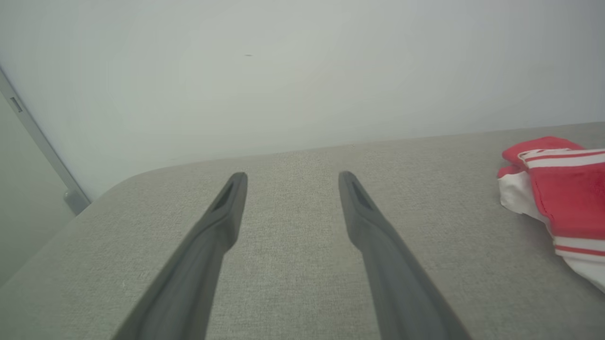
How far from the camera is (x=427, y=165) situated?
0.316 metres

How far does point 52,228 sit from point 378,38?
3.150ft

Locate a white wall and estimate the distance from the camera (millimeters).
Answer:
[284, 71], 506 millimeters

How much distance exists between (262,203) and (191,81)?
38.7 centimetres

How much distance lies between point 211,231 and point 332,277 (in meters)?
0.153

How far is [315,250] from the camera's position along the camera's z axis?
0.717ft

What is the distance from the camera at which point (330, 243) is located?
0.730 ft

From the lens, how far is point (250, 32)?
1.540 feet

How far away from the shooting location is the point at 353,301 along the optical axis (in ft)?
0.578

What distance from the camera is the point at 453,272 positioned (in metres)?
0.183

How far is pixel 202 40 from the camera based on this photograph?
0.478m

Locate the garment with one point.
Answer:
[562,189]

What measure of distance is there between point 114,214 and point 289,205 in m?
0.264

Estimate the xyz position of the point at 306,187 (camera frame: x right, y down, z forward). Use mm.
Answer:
(9, 32, 307)

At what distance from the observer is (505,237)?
0.201m

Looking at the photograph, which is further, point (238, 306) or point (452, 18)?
point (452, 18)

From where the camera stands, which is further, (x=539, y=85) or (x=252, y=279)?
(x=539, y=85)

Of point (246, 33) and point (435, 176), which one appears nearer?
point (435, 176)

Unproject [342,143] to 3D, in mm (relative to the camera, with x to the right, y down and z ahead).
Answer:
(110, -51, 591)
